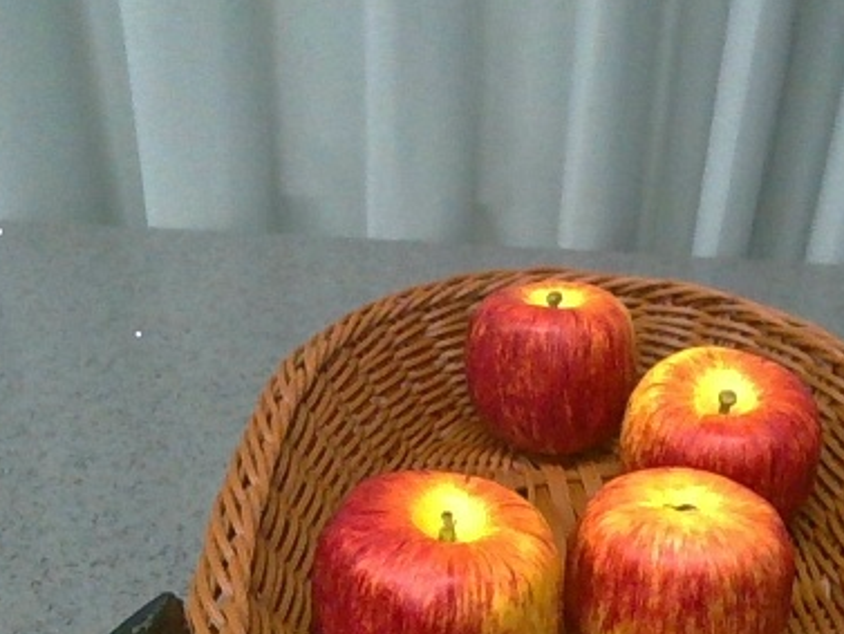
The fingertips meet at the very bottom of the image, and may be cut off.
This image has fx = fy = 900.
- How much farther forward along the gripper's pointing direction is the apples seen at x=439, y=601 than the fingertips? I need it in centimetres. Reply in plain English.
- Counting only the direction the gripper points, the apples seen at x=439, y=601 are ahead of the jaw tips by 8.7 centimetres.
- In which direction and by how much should the end effector translate sideways to align with the apples seen at x=439, y=601? I need it in centimetres. Reply in plain English.
- The left/right displacement of the apples seen at x=439, y=601 relative to the tool tip is 1.5 centimetres left.
